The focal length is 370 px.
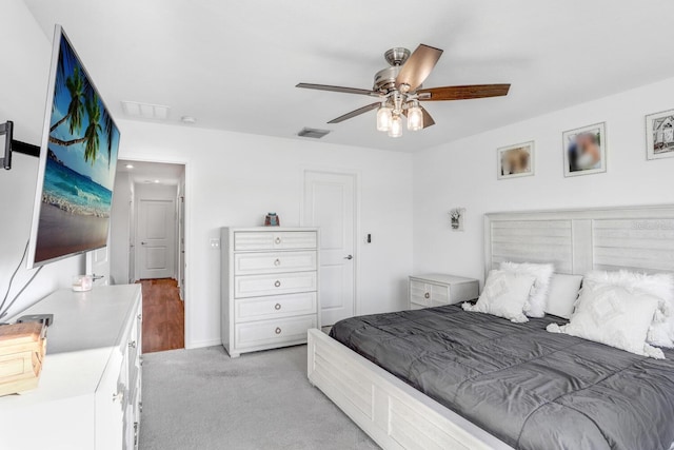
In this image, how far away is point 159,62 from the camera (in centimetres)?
243

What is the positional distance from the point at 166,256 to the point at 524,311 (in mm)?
8585

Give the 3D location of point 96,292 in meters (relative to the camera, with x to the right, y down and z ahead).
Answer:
(-1.36, 0.38, 2.08)

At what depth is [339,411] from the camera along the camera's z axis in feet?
8.52

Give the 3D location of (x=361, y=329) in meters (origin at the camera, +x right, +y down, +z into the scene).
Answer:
(0.18, 0.77, 2.71)

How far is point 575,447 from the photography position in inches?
53.1

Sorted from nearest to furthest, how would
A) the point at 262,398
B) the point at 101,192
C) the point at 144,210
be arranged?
1. the point at 101,192
2. the point at 262,398
3. the point at 144,210

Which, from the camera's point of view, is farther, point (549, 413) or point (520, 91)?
point (520, 91)

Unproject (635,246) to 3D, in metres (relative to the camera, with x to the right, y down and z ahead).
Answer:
(2.29, 0.16, 2.83)

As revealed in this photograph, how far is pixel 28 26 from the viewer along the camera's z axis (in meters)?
1.84

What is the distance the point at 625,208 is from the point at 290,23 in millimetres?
2834

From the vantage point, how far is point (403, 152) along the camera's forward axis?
17.0ft

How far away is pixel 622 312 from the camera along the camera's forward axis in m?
2.34

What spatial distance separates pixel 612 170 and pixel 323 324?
11.3 ft

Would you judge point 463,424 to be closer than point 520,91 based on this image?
Yes

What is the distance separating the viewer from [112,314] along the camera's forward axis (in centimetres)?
158

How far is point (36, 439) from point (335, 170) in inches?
163

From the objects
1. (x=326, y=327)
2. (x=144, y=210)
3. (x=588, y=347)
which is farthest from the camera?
(x=144, y=210)

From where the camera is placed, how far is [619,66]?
2.51 metres

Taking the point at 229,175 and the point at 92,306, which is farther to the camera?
the point at 229,175

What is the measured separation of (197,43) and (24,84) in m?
0.88

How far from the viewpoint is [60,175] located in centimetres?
126

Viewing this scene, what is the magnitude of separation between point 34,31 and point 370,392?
2.72 metres
